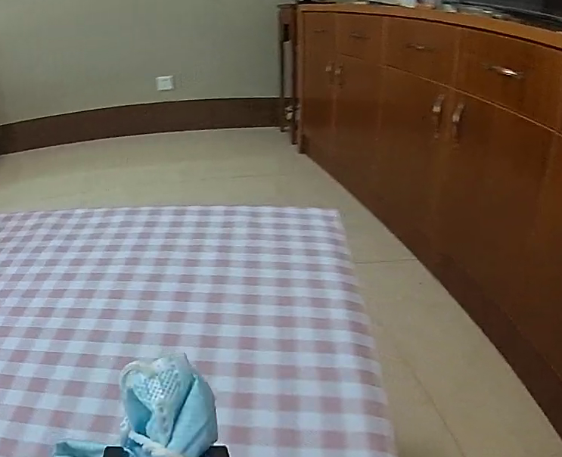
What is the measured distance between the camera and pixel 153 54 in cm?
245.9

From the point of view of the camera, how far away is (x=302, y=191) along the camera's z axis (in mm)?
1905

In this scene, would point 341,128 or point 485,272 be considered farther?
point 341,128

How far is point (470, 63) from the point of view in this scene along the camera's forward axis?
1086 millimetres

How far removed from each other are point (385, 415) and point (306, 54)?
81.33 inches

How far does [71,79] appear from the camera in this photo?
2382 mm

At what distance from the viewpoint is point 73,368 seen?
29.8 cm

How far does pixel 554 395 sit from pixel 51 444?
3.322 feet

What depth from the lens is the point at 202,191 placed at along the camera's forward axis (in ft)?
6.003

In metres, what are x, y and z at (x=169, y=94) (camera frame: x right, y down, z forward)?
(-0.603, -0.799, 2.588)

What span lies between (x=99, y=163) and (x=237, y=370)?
6.886ft

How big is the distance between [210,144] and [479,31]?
166.6 cm

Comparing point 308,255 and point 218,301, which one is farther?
point 308,255

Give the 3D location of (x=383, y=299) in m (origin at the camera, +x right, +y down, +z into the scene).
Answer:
(0.280, 0.179, 1.238)

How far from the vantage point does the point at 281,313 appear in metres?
0.374

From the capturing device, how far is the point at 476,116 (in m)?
1.103

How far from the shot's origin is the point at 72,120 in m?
2.476

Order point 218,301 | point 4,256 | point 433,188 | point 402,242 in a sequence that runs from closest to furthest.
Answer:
point 218,301 < point 4,256 < point 433,188 < point 402,242

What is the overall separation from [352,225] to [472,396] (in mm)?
817

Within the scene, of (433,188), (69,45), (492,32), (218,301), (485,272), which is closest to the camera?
(218,301)

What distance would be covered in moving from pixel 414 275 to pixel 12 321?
3.975 feet

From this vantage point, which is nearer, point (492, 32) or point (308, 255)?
point (308, 255)

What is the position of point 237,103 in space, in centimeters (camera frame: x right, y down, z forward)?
(-22.8, -75.1, 271.2)
